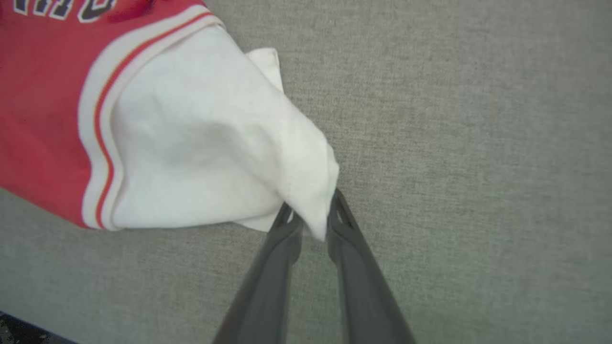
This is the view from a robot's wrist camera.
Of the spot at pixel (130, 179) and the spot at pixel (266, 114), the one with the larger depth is the spot at pixel (130, 179).
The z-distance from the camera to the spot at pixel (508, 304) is 0.101 metres.
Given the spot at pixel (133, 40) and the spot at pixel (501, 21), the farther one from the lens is the spot at pixel (501, 21).
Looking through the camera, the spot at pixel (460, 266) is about 0.103 metres away.
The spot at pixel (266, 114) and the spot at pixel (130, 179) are 0.073 metres apart.
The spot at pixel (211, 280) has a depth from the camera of 0.114 metres.
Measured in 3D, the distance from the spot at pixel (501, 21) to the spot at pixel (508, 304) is 0.135 metres.
